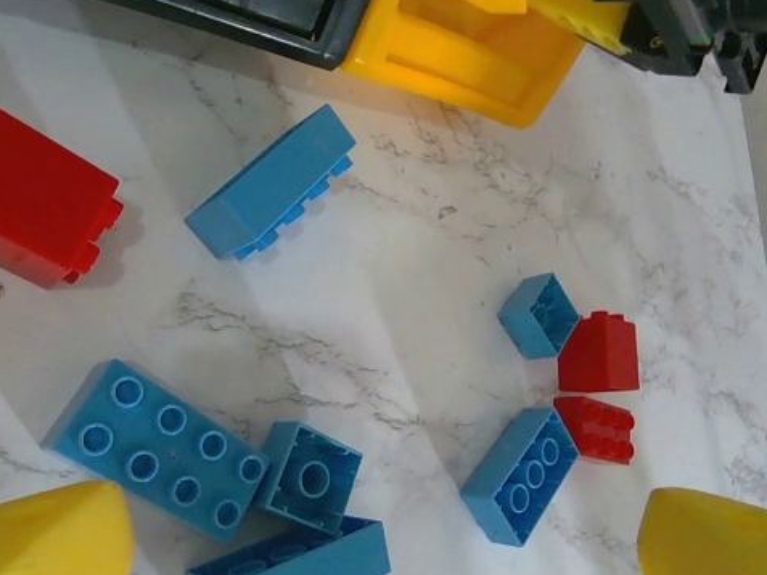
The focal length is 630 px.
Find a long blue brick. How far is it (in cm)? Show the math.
Location: (507, 493)
Edges: (484, 530), (558, 415)
Size in pixels = sqrt((558 - 484)^2 + (530 - 415)^2) = 137 px
Actual size: about 6.7 cm
Distance from the camera = focal length * actual size / size in pixels = 630 * 6.7 / 137 = 30.8 cm
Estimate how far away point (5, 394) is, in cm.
18.7
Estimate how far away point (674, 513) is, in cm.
8.4
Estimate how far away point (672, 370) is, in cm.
44.2
